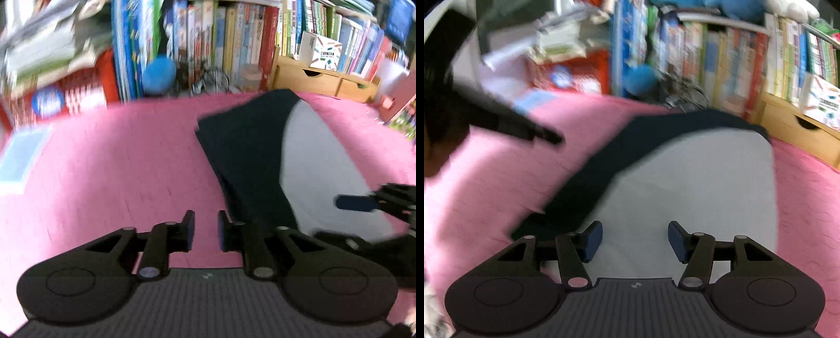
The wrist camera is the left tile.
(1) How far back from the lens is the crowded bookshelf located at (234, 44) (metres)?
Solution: That's 0.38 m.
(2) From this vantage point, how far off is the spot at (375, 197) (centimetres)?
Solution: 14 cm from the camera.
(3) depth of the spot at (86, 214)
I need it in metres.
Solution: Approximately 0.21 m.
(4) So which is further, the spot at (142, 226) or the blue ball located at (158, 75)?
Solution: I think the blue ball located at (158, 75).
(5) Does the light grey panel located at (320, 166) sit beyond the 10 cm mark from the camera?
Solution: yes
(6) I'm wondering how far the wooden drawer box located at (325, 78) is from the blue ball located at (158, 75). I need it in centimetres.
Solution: My estimate is 44 cm.
